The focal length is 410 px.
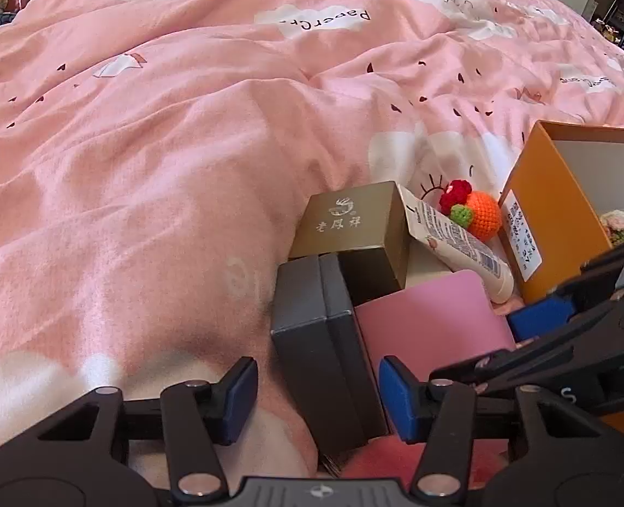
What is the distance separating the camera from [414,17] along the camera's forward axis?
60.6 centimetres

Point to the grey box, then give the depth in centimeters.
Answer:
[325,347], 16.0 centimeters

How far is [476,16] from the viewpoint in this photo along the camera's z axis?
66.6cm

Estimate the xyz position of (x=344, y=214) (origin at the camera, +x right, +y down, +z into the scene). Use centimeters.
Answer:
(1.9, -2.4, 24.3)

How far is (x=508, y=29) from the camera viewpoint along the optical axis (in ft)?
2.263

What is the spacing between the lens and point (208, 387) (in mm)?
104

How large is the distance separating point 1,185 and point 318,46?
0.406m

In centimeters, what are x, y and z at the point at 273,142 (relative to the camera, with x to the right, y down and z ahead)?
(-2.4, -6.9, 24.9)

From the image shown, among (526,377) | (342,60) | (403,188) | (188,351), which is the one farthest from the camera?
(342,60)

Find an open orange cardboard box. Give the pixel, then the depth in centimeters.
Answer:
[557,210], 24.4 centimeters

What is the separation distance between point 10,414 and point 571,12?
1.686m

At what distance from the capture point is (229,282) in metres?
0.169

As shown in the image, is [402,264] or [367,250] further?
[402,264]

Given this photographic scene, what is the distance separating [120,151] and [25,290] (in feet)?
0.360

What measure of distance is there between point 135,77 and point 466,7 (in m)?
0.676

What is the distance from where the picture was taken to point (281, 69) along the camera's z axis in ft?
1.170

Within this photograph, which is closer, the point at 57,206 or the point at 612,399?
the point at 612,399

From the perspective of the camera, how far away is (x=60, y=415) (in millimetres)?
75

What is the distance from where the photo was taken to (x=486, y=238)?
311 millimetres
